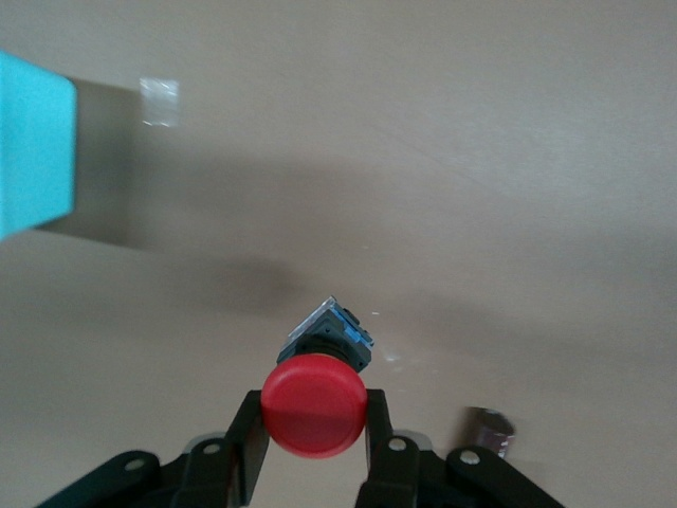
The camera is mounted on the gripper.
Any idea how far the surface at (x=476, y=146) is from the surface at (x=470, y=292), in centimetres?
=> My estimate is 10.5 centimetres.
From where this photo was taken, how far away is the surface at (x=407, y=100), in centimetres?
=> I'd say 27.3 centimetres.
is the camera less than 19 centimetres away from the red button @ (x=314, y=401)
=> yes
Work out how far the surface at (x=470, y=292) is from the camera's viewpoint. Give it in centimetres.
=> Around 30.3 centimetres.
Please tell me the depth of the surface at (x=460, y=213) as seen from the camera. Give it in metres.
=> Looks like 0.290 metres.
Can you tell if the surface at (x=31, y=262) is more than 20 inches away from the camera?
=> no
